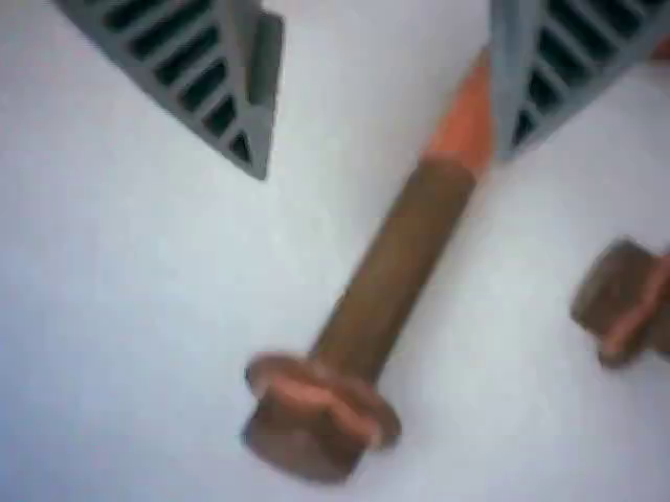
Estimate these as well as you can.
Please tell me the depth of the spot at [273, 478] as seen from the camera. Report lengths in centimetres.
about 21 cm
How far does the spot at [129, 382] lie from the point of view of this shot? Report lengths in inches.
about 8 in
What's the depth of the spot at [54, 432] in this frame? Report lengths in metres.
about 0.21 m
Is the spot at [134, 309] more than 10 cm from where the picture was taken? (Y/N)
Y
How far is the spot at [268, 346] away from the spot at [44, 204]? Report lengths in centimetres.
about 10 cm
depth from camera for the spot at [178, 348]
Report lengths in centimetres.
about 19 cm
